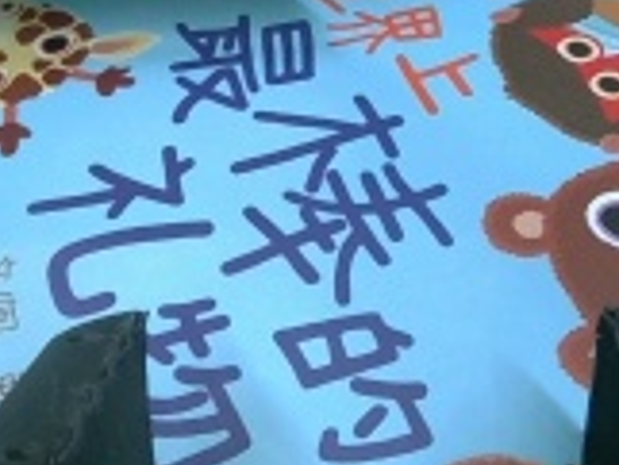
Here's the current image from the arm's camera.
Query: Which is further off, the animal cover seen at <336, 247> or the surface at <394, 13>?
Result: The surface at <394, 13> is further.
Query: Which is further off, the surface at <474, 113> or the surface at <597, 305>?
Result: The surface at <474, 113> is further.
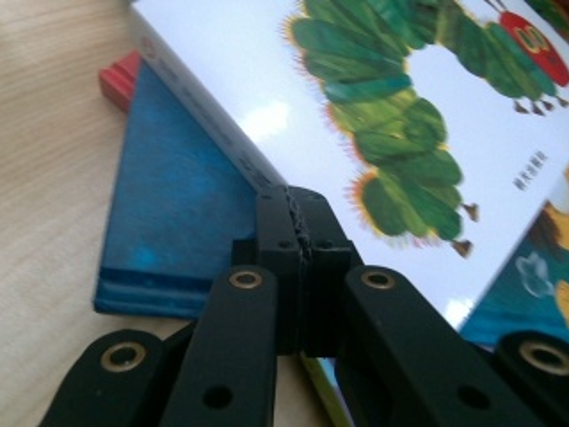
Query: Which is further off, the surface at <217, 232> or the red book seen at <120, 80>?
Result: The red book seen at <120, 80> is further.
